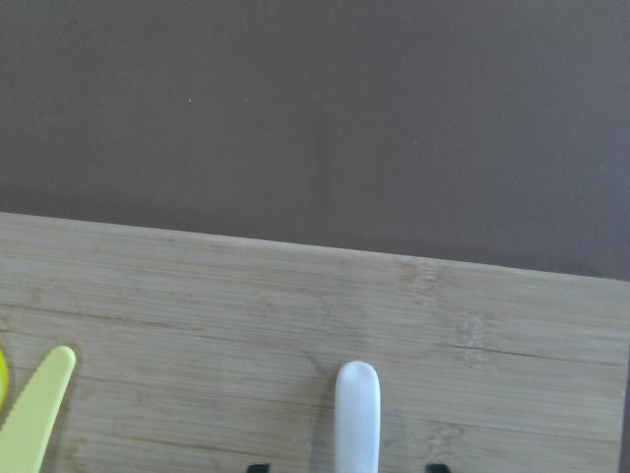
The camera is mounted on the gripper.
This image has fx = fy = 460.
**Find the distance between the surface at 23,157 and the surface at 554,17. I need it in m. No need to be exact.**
0.25 m

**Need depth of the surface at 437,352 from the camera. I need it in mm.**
185 mm

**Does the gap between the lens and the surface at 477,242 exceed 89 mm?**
yes

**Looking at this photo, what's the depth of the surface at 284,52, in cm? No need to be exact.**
21 cm

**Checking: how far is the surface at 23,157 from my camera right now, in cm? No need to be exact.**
21 cm

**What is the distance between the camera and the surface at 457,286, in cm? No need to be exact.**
19 cm

